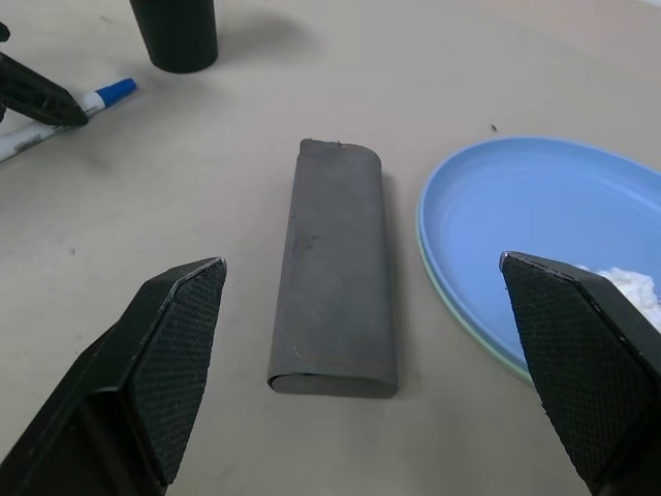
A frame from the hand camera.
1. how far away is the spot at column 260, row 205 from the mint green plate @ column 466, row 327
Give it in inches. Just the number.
5.8
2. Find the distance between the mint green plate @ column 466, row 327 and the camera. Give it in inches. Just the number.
8.4
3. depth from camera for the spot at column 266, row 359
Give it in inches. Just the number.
8.3
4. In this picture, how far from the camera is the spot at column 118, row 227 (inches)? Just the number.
10.2
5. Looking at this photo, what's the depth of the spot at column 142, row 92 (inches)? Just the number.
13.6
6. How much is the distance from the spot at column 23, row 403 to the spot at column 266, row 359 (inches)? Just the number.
4.5
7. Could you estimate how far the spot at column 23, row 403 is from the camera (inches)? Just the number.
7.5
